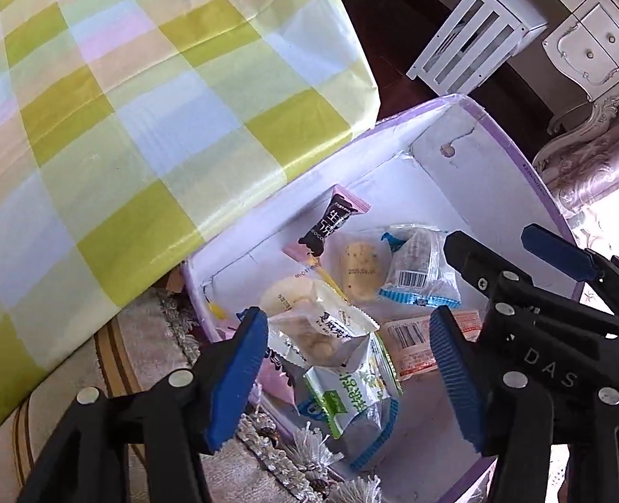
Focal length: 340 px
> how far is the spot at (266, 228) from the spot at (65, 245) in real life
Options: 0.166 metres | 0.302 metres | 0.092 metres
0.166 metres
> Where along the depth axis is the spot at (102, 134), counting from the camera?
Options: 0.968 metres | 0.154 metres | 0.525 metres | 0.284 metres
0.154 metres
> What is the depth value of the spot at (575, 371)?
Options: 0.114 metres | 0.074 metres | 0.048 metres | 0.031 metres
0.074 metres
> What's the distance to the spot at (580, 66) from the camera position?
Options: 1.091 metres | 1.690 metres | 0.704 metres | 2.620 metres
0.704 metres
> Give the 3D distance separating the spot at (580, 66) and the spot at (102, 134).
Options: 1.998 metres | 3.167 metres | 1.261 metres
1.261 metres
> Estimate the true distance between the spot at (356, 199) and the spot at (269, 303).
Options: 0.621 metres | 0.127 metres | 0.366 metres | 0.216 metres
0.127 metres
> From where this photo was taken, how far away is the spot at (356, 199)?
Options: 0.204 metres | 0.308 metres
0.308 metres
